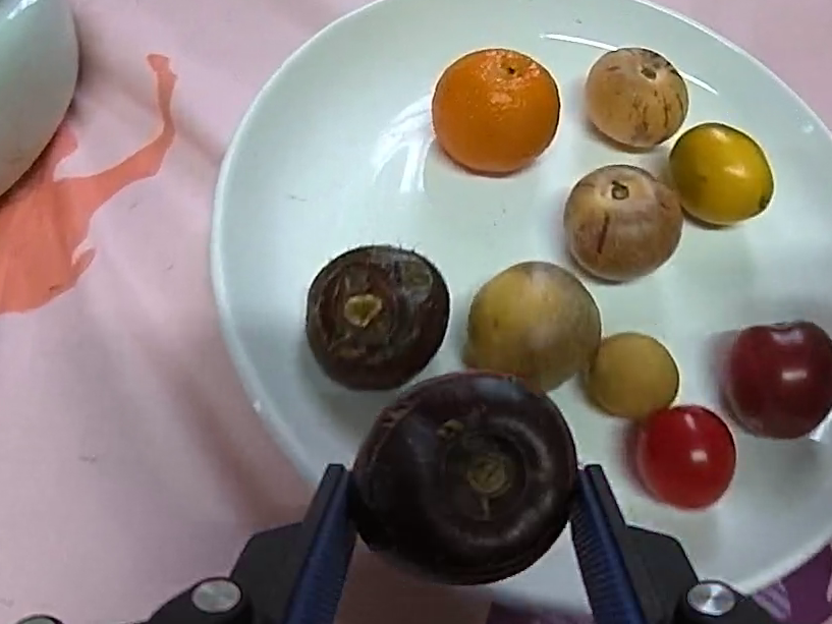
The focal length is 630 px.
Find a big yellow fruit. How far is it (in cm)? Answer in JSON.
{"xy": [718, 167], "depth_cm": 21.2}
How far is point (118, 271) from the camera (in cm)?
19.4
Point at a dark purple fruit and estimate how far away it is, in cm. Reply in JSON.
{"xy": [463, 470], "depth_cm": 10.8}
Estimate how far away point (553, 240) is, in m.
0.225
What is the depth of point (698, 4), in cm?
29.6
